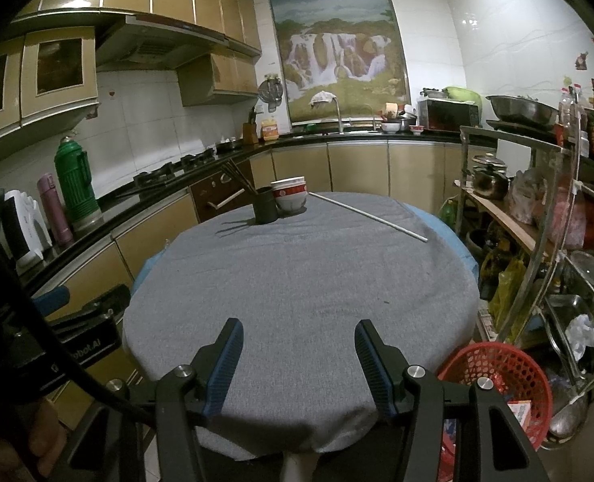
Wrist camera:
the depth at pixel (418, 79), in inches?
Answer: 64.3 inches
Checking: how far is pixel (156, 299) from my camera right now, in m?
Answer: 0.490 metres
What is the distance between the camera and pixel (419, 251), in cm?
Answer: 51.8 centimetres
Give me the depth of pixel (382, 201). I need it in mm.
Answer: 819 millimetres
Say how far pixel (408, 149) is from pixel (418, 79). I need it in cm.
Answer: 84.9 centimetres
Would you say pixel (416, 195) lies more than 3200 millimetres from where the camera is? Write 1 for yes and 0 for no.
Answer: 0
